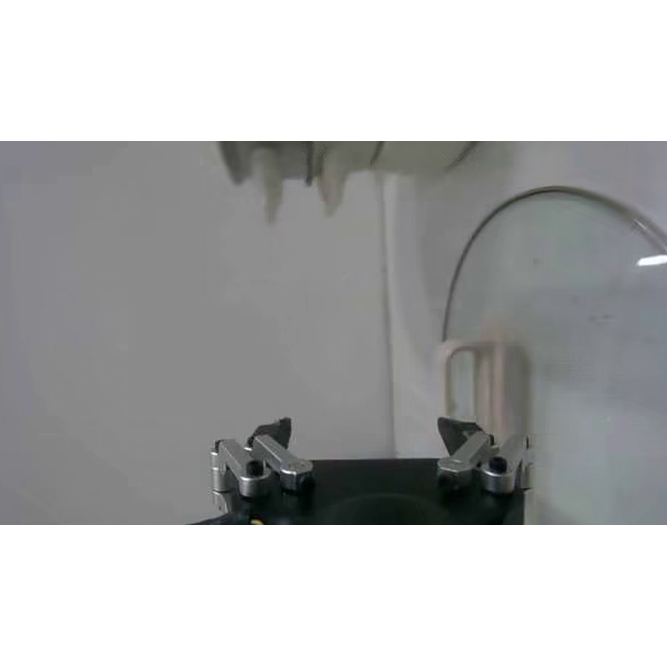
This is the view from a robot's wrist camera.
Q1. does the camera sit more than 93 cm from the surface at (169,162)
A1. No

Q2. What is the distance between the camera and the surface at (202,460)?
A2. 66.2 cm, roughly.

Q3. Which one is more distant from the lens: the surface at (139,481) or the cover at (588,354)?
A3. I'd go with the surface at (139,481).

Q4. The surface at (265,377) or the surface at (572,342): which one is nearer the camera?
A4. That would be the surface at (572,342).

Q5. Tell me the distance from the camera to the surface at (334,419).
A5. 68.1 cm or so.

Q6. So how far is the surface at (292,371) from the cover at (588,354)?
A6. 51.1 cm

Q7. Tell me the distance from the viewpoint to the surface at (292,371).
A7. It's roughly 66.5 cm from the lens.

